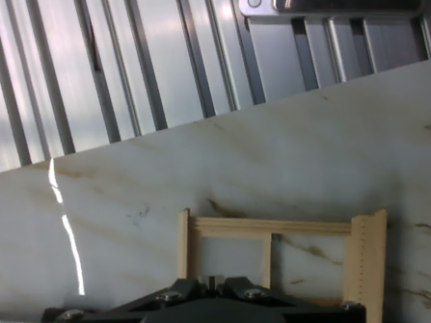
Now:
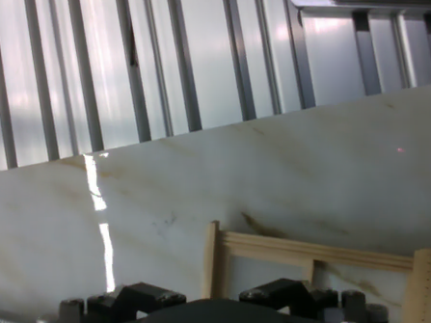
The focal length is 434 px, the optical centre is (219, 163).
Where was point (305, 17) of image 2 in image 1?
[251, 24]
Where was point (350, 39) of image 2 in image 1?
[290, 42]
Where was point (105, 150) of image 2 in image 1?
[77, 153]
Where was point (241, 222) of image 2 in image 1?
[207, 207]
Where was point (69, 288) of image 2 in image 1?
[52, 282]
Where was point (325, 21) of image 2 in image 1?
[269, 27]
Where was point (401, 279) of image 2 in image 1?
[344, 241]
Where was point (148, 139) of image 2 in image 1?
[117, 140]
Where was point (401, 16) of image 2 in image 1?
[331, 22]
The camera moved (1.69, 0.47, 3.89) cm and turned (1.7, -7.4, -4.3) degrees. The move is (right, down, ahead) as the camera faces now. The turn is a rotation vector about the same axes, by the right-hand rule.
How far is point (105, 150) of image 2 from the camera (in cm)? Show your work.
In image 1: (77, 153)
Lens distortion: small
Without the rotation = (77, 153) rotated by (-1.7, 7.4, 4.3) degrees = (137, 158)
Parallax in x = 137 - 105 = 32 px
Pixels from centre = 137 - 219 = -82 px
Depth = (focal length * move right - pixels from centre * move ahead) / parallax = (434 * 1.69 - (-82) * 3.89) / 32 = (733.46 - (-318.98)) / 32 = 1052.44 / 32 = 32.9 cm
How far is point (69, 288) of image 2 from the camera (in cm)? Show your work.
In image 1: (52, 282)
Lens distortion: small
Without the rotation = (52, 282) rotated by (-1.7, 7.4, 4.3) degrees = (104, 280)
Parallax in x = 104 - 69 = 35 px
Pixels from centre = 104 - 219 = -115 px
Depth = (focal length * move right - pixels from centre * move ahead) / parallax = (434 * 1.69 - (-115) * 3.89) / 35 = (733.46 - (-447.35)) / 35 = 1180.81 / 35 = 33.7 cm
